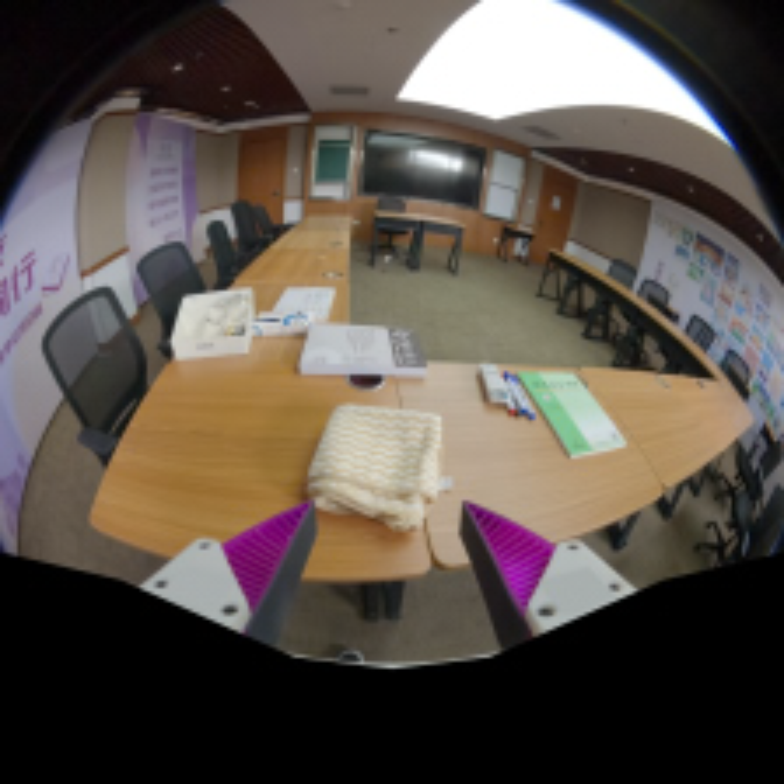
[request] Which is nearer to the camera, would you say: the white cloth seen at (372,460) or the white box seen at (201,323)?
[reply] white cloth
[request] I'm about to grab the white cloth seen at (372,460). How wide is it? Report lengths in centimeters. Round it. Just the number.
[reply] 18
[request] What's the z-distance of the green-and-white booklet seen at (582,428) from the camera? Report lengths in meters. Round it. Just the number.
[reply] 0.60
